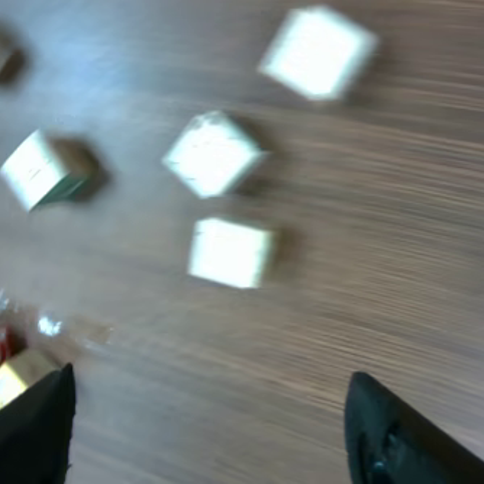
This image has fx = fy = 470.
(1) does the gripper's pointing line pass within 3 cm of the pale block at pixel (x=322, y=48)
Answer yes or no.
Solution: no
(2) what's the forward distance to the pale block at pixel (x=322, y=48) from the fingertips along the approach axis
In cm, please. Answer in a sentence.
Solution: The remaining forward travel before the fingers are even with the pale block at pixel (x=322, y=48) is 14.2 cm.
